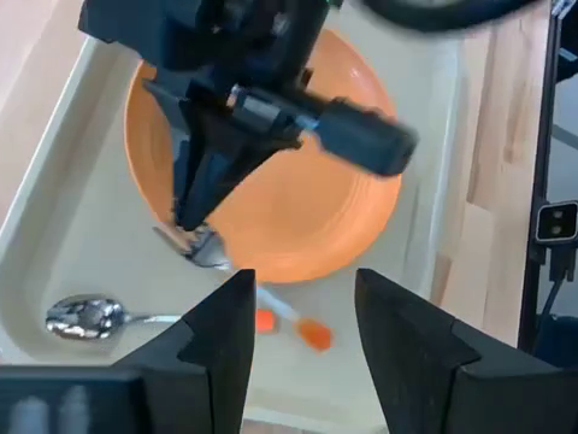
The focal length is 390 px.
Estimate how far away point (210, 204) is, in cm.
21.4
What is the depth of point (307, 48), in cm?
17.6
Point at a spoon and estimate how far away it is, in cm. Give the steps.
Location: (86, 317)
Edges: (112, 299), (112, 334)
Span in pixels = 334 - 299 = 35 px
Real span ≈ 2.6 cm
Depth = focal length · real span / span in pixels = 390 · 2.6 / 35 = 29.0 cm
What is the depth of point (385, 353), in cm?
8.5
